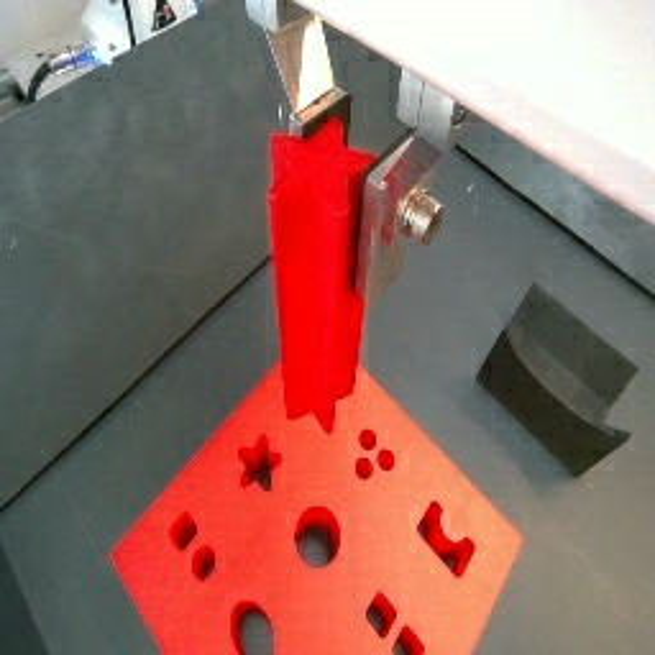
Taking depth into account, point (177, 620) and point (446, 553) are 21.5cm apart.
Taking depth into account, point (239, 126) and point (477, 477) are 37.9cm apart.
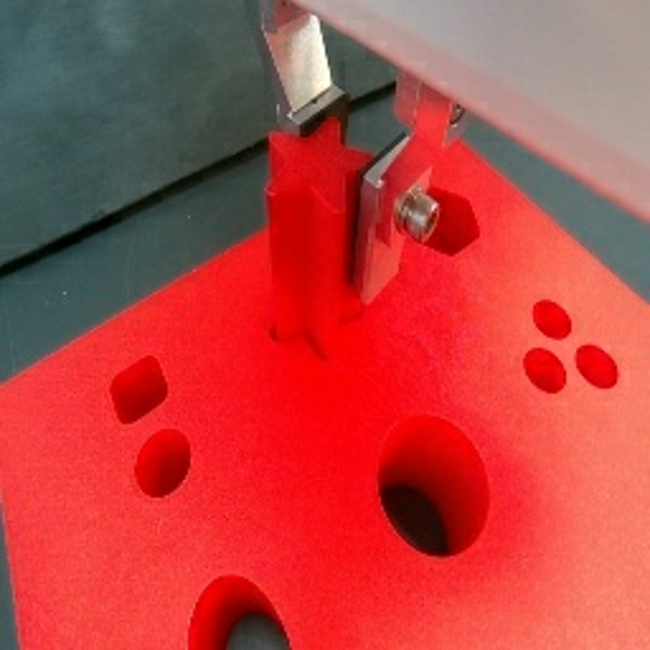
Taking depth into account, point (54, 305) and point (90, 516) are 14.5cm apart.
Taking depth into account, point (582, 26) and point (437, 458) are 11.3cm apart.
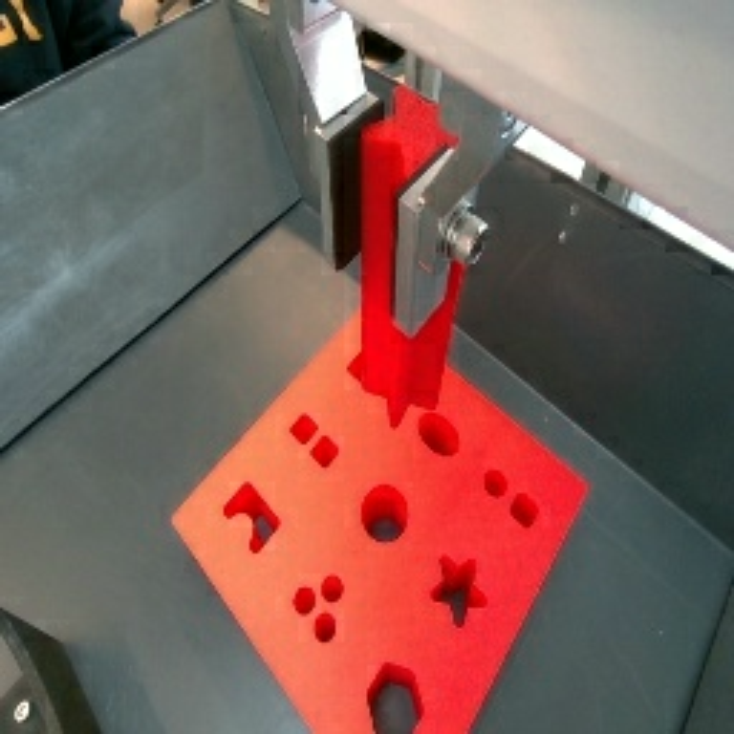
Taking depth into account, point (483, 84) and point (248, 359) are 42.6cm apart.
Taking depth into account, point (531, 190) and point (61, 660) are 46.0cm apart.
